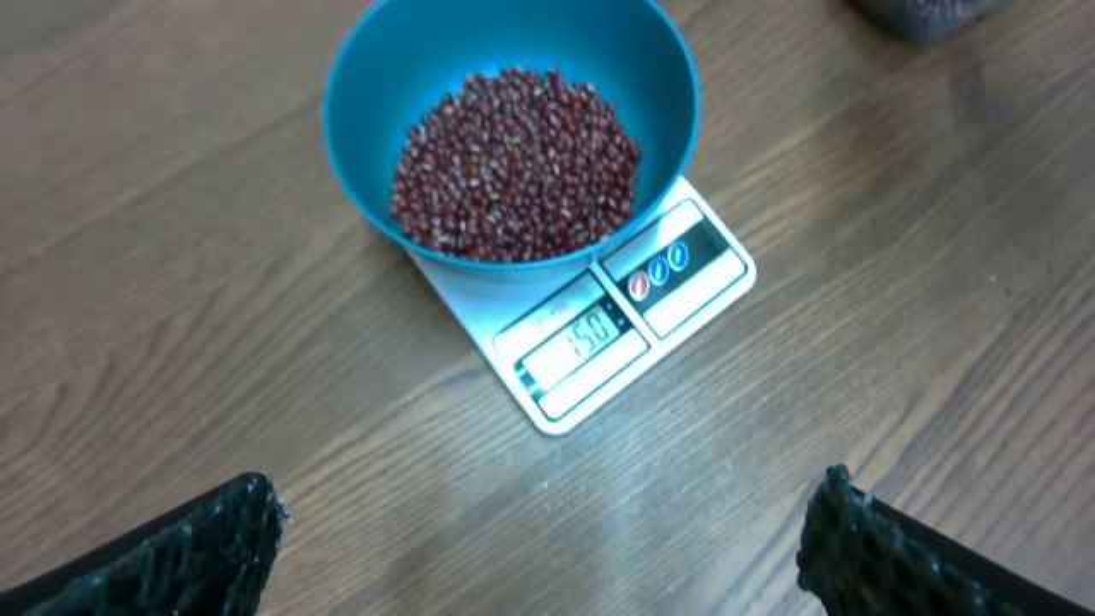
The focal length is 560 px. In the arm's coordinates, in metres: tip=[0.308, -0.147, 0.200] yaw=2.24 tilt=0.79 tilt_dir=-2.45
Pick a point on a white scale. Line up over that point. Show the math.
White scale: pixel (572, 327)
Spot straight below the gripper: (554, 502)
Error right in the picture ≈ 0.010 m
Error up in the picture ≈ 0.089 m
Picture right, in the arm's axes = (cos(yaw), sin(yaw)) = (cos(2.24), sin(2.24)) = (-0.620, 0.784)
Picture up, in the arm's axes = (-sin(yaw), cos(yaw)) = (-0.784, -0.620)
Move = error right × picture right + error up × picture up = 0.010 × (-0.620, 0.784) + 0.089 × (-0.784, -0.620) = (-0.076, -0.047) m
Target = tip + move = (0.308, -0.147) + (-0.076, -0.047) = (0.232, -0.194) m
Distance to move = √((-0.076)² + (-0.047)²) = 0.089 m
Already lined up (within 0.02 m)? 0.089 ≥ 0.02, so no
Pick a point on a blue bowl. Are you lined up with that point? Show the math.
Blue bowl: pixel (423, 41)
Spot straight below the gripper: (554, 502)
Error right in the picture ≈ -0.069 m
Error up in the picture ≈ 0.225 m
Picture right, in the arm's axes = (cos(yaw), sin(yaw)) = (cos(2.24), sin(2.24)) = (-0.620, 0.784)
Picture up, in the arm's axes = (-sin(yaw), cos(yaw)) = (-0.784, -0.620)
Move = error right × picture right + error up × picture up = -0.069 × (-0.620, 0.784) + 0.225 × (-0.784, -0.620) = (-0.134, -0.194) m
Target = tip + move = (0.308, -0.147) + (-0.134, -0.194) = (0.174, -0.341) m
Distance to move = √((-0.134)² + (-0.194)²) = 0.236 m
Lined up (within 0.02 m)? 0.236 ≥ 0.02, so no
